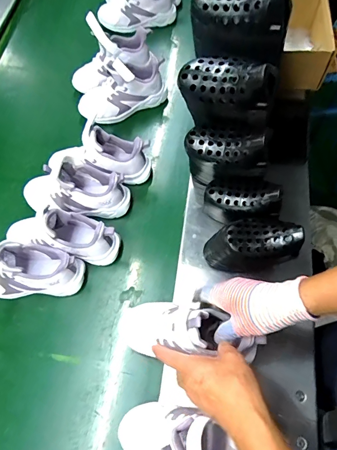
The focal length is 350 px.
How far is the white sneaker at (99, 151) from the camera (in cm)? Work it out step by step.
Opposite edges: (53, 153), (151, 173)
True size across the line of sight ≈ 19.8 cm
Size in pixels = √((151 − 53)² + (173 − 153)²) = 100 px
Depth = focal length × true size / size in pixels = 350 × 19.8 / 100 = 69.3 cm
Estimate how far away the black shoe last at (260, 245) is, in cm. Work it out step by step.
Opposite edges: (204, 245), (302, 245)
True size across the line of sight ≈ 16.2 cm
Size in pixels = 302 − 204 = 98 px
Depth = focal length × true size / size in pixels = 350 × 16.2 / 98 = 57.9 cm
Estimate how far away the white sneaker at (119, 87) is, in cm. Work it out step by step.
Opposite edges: (78, 107), (160, 72)
True size across the line of sight ≈ 20.2 cm
Size in pixels = √((160 − 78)² + (107 − 72)²) = 89 px
Depth = focal length × true size / size in pixels = 350 × 20.2 / 89 = 79.4 cm
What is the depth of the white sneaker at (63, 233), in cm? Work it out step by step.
Opposite edges: (10, 225), (117, 257)
True size across the line of sight ≈ 20.1 cm
Size in pixels = √((117 − 10)² + (257 − 225)²) = 112 px
Depth = focal length × true size / size in pixels = 350 × 20.1 / 112 = 62.8 cm
